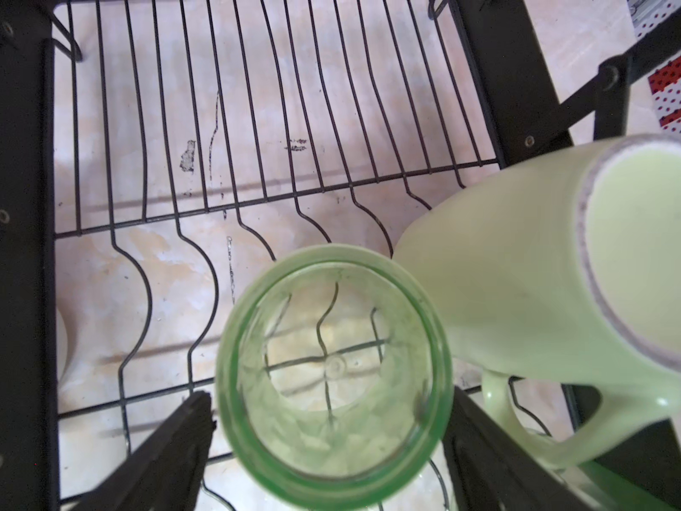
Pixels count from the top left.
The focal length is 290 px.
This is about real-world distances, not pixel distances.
So how far is the spot at (619,368) from the spot at (377,29)?
around 24 cm
Measure the spot at (176,363) to the spot at (317,113), straight line.
around 18 cm
Camera distance of the spot at (586,65)?
around 26 cm
In the actual world, the spot at (84,248) is how far from the spot at (253,115)?
around 13 cm
